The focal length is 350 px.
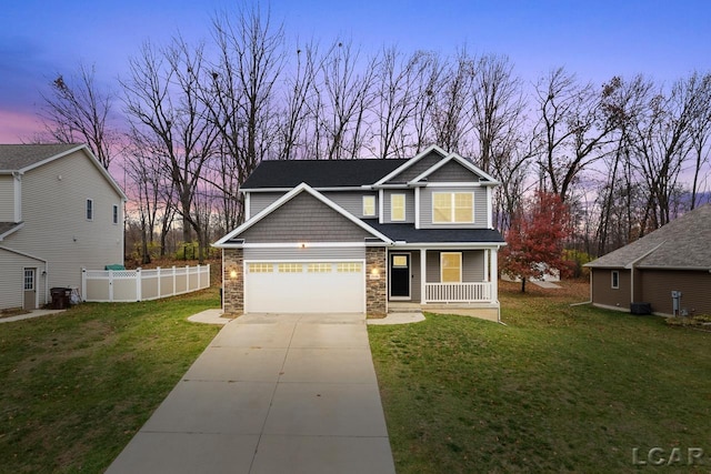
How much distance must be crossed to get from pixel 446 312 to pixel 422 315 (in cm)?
138

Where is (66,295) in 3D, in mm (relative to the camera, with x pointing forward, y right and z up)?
(15773, -13017, -2648)

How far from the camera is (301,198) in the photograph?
13.2 metres

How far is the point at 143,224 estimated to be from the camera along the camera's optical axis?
116 ft

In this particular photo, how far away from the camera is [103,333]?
11.2m

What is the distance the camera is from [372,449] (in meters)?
5.54

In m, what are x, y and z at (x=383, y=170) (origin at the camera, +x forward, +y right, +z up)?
(18.31, 1.48, 3.48)

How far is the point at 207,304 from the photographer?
15.6 m

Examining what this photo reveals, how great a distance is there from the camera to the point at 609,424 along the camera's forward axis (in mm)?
6465

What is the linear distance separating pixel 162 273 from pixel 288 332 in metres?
11.3

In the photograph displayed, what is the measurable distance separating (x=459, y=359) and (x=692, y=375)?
616 cm

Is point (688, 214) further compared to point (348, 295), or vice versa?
point (688, 214)

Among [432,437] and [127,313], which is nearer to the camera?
[432,437]

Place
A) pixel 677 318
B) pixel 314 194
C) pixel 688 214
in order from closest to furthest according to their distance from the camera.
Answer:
pixel 314 194 → pixel 677 318 → pixel 688 214

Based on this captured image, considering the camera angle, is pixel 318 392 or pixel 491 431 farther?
pixel 318 392

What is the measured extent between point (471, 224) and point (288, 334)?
9.53 meters

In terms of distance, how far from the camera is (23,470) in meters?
5.04

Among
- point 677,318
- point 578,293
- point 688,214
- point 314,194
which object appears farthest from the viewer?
point 578,293

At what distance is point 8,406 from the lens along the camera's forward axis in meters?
6.85

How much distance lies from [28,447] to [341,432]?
4971mm

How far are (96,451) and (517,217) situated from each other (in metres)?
34.1

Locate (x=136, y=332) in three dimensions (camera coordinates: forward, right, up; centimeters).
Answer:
(1108, -693, -302)

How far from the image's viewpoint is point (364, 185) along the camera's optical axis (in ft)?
55.3
